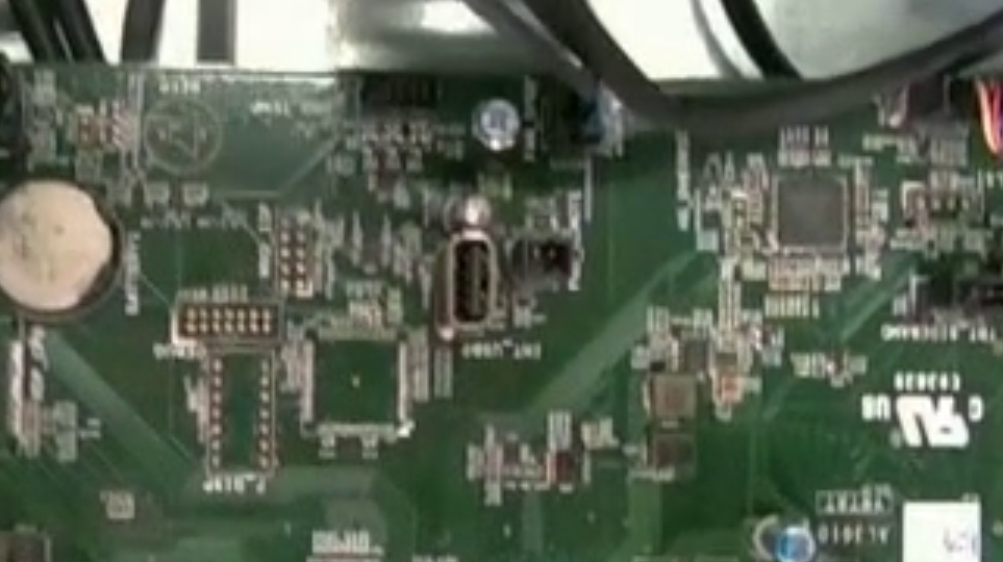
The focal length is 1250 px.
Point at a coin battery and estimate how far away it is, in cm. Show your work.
Position in the image: (48, 245)
Edge pixels: (1, 295), (96, 200)
Size in pixels = sqrt((96 - 1)**2 + (295 - 200)**2) = 134 px
Actual size ~ 2.1 cm
Depth = focal length * actual size / size in pixels = 1250 * 2.1 / 134 = 19.6 cm
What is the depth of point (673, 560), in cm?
20.1
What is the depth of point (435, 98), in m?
0.197
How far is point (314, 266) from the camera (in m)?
0.199
